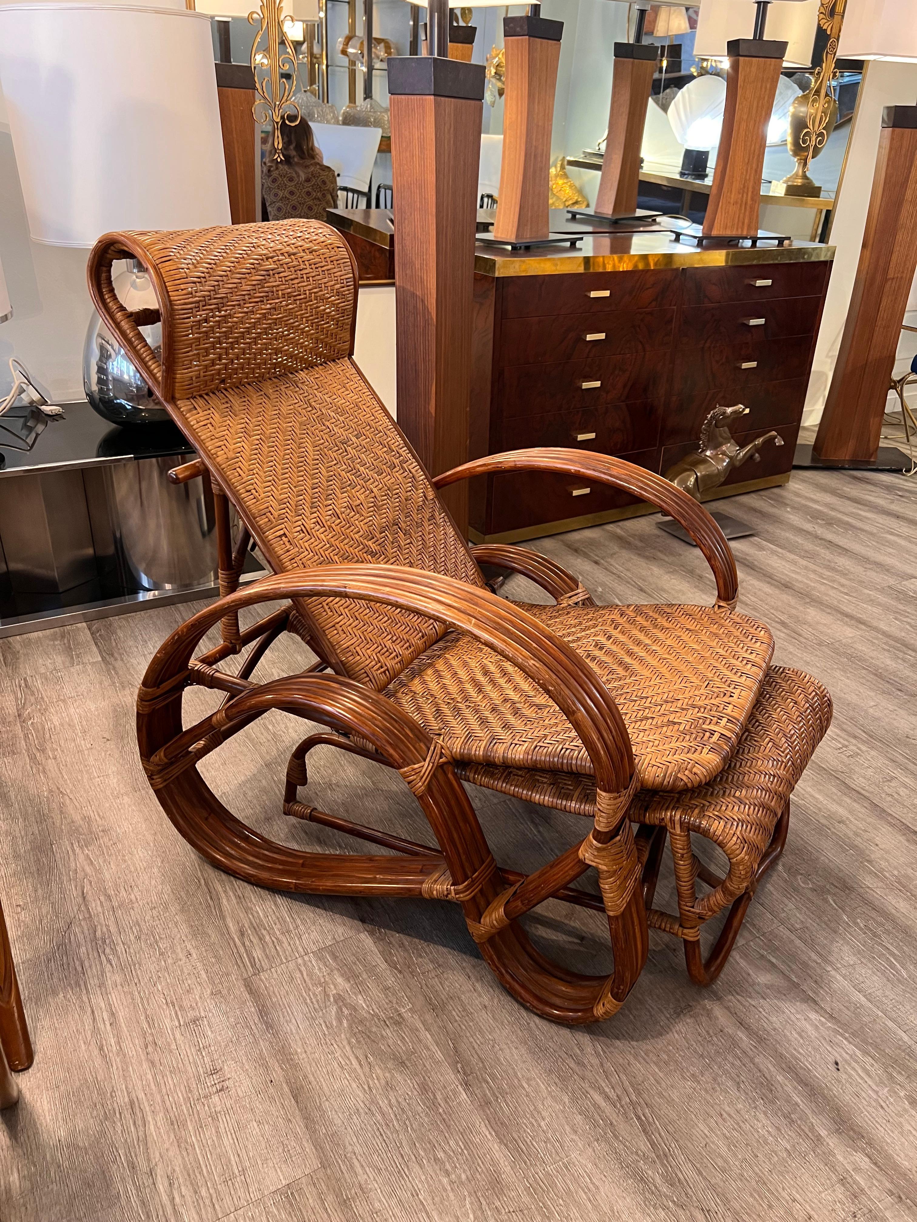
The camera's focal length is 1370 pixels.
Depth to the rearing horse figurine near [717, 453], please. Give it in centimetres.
324.5 cm
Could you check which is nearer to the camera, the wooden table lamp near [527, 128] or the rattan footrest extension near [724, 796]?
the rattan footrest extension
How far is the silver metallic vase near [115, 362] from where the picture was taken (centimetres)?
268.3 cm
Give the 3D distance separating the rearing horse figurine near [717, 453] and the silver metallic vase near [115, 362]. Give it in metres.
1.404 m
